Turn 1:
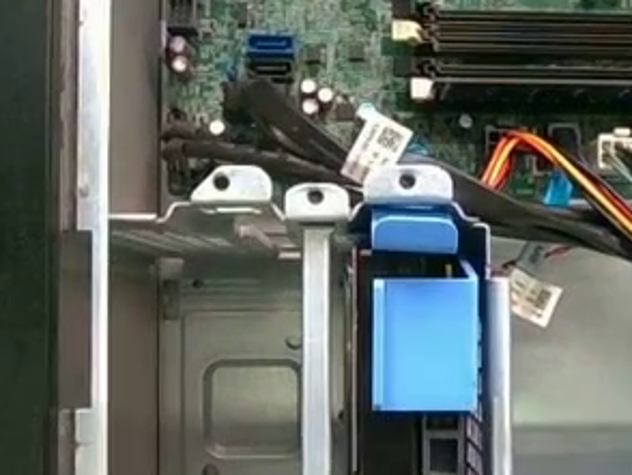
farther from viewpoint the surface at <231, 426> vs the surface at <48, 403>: The surface at <231, 426>.
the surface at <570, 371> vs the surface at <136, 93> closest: The surface at <136, 93>.
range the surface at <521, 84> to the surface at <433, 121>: 38 mm.
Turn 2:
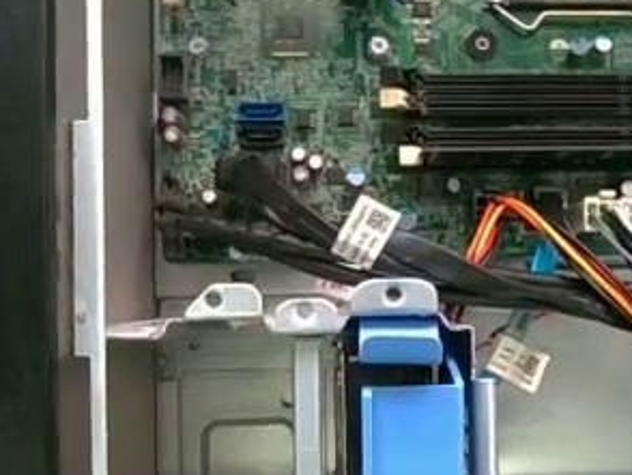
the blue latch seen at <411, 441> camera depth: 170 mm.
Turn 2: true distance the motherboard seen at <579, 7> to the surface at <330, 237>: 146 mm.
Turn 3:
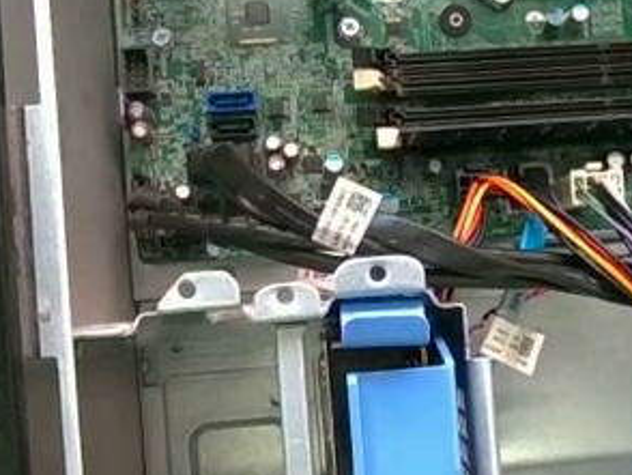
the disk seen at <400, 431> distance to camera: 158 mm.
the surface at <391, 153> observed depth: 304 mm.
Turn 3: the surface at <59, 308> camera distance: 154 mm.
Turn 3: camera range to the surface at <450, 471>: 157 mm.
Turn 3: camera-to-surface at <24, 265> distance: 152 mm.
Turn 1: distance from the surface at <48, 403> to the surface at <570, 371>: 222 mm.
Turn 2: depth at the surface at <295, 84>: 319 mm.
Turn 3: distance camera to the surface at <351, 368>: 166 mm.
